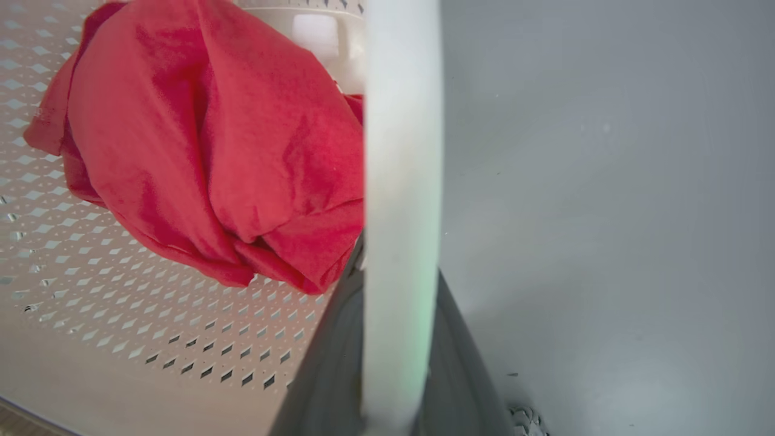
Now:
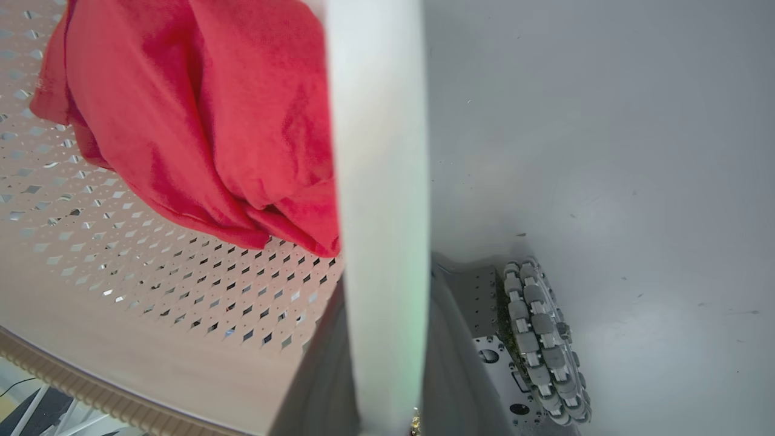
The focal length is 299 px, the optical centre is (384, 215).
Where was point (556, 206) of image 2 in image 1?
[552, 345]
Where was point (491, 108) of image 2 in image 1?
[475, 239]
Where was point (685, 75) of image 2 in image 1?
[688, 219]
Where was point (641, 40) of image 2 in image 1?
[638, 182]
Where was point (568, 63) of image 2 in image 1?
[559, 200]
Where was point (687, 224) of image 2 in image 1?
[698, 372]
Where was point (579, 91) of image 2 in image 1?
[572, 229]
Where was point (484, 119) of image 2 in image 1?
[469, 249]
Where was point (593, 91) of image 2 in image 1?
[587, 230]
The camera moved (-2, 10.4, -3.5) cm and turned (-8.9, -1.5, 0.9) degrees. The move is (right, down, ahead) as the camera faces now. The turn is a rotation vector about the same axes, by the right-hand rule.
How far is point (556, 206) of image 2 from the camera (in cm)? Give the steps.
Same point in image 1: (552, 345)
Lens distortion: small
Without the rotation = (552, 345) rotated by (8.9, 1.5, -0.9) degrees = (555, 292)
Parallax in y = 292 − 206 = 86 px
Pixels from centre = 292 − 215 = 77 px
Depth = (focal length × move down − pixels from centre × move ahead) ÷ parallax = (299 × 10.4 − 77 × (-3.5)) ÷ 86 = (3109.6 − (-269.5)) ÷ 86 = 3379.1 ÷ 86 = 39.3 cm
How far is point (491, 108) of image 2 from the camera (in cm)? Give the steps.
Same point in image 1: (475, 239)
Lens distortion: small
Without the rotation = (475, 239) rotated by (8.9, 1.5, -0.9) degrees = (484, 191)
Parallax in y = 191 − 108 = 83 px
Pixels from centre = 191 − 215 = -24 px
Depth = (focal length × move down − pixels from centre × move ahead) ÷ parallax = (299 × 10.4 − (-24) × (-3.5)) ÷ 83 = (3109.6 − 84) ÷ 83 = 3025.6 ÷ 83 = 36.5 cm
